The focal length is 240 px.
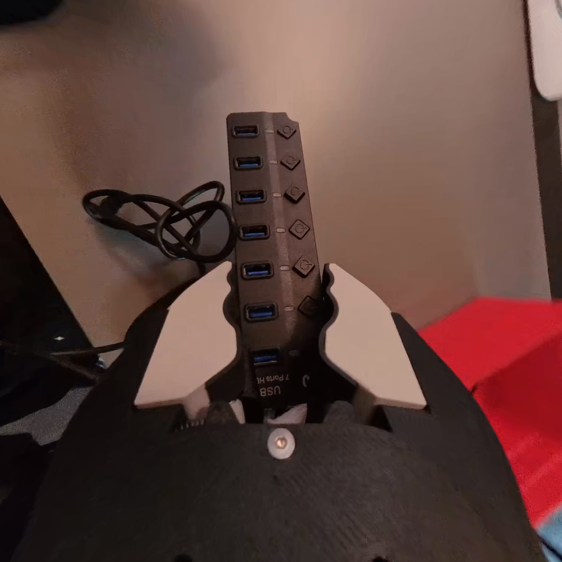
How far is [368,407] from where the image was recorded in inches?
2.49

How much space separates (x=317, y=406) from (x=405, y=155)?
278 mm

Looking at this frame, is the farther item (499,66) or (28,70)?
(499,66)

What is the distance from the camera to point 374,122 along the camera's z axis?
24.9 cm

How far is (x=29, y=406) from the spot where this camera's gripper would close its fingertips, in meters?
0.367

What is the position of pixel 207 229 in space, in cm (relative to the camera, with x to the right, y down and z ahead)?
(-6.9, -4.9, 22.2)

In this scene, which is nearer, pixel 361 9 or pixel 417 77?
pixel 361 9

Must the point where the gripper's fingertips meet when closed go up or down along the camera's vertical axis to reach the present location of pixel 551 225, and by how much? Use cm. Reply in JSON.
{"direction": "up", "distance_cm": 7.1}

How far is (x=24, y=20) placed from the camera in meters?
0.169

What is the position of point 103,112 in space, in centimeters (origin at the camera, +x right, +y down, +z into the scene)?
(-14.3, -13.5, 19.0)

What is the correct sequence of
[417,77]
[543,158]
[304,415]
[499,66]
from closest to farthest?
1. [304,415]
2. [417,77]
3. [499,66]
4. [543,158]

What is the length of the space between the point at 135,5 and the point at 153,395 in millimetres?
287

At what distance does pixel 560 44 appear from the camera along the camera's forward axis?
0.290 m

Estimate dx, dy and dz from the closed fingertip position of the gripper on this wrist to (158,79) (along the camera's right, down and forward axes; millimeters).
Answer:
(-101, -159, 51)

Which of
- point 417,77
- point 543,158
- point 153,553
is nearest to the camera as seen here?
point 153,553

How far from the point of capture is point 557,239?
34.5 cm

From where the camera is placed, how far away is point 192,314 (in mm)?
89

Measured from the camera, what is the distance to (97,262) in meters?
0.203

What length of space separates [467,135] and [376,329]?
1.084ft

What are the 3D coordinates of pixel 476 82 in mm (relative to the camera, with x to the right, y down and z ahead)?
(226, -230, 273)

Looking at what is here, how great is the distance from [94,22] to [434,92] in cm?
32.3

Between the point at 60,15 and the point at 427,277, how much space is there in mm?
414

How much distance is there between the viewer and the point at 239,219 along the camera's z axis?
0.426 ft

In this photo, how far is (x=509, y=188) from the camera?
308 mm

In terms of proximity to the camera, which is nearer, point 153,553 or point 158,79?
point 153,553

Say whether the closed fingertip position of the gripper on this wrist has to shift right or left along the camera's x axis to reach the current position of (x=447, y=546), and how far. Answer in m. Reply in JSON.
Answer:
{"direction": "right", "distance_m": 0.027}

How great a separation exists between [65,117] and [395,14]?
321mm
